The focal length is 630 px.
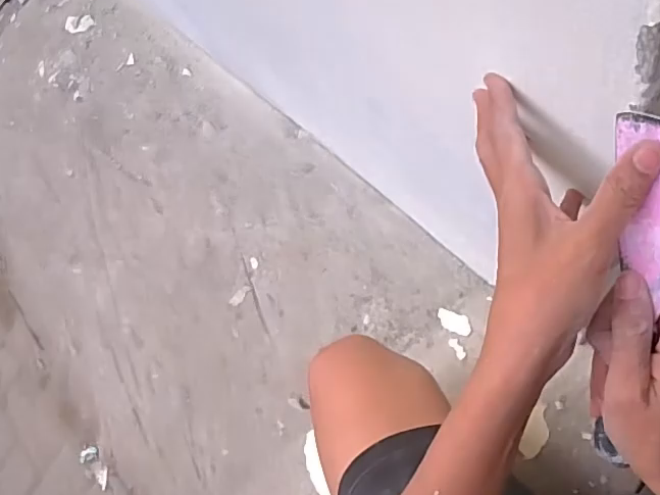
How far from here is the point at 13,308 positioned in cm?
123.7

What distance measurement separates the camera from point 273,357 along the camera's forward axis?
37.78 inches

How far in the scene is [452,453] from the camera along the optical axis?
288 mm

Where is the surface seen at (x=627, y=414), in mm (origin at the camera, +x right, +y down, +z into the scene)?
(140, 78, 266)

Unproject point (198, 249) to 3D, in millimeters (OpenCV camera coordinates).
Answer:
(-224, -1, 1055)

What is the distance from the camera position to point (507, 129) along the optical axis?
30.6 cm

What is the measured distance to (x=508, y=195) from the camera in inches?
11.57

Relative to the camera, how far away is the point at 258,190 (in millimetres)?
1044

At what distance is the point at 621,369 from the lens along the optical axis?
268 mm

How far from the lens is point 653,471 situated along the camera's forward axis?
269mm

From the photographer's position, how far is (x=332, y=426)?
61.4 cm

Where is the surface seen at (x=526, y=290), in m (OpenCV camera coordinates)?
(0.086, 0.018, 0.267)
